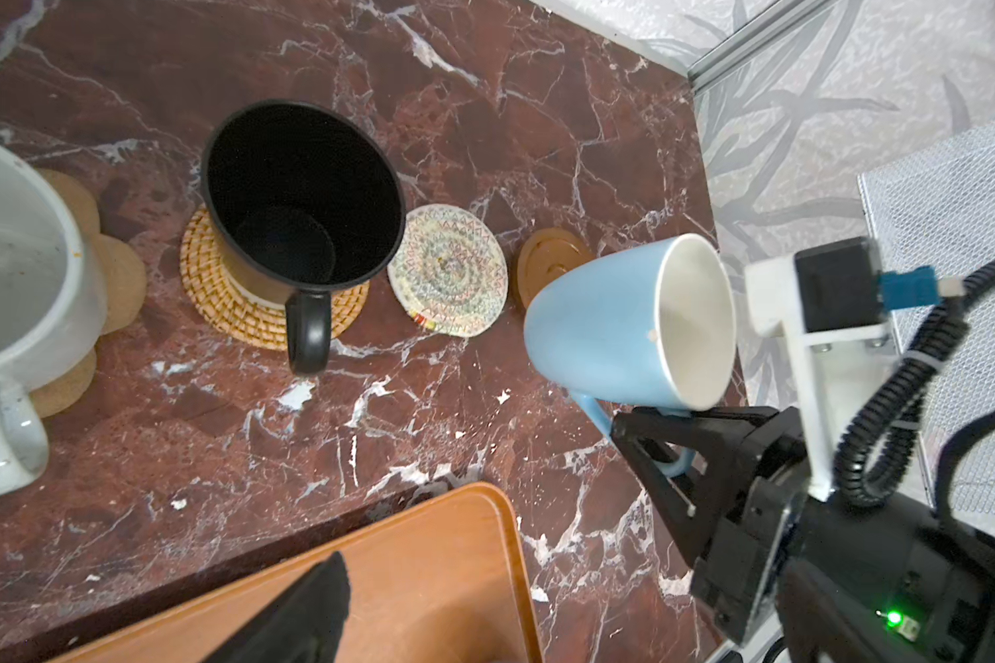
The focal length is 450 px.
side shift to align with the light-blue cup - 35 mm to the right
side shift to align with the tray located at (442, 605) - 85 mm to the left
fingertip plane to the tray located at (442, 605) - 147 mm
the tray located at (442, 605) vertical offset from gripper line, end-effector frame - 225 mm down
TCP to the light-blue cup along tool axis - 124 mm
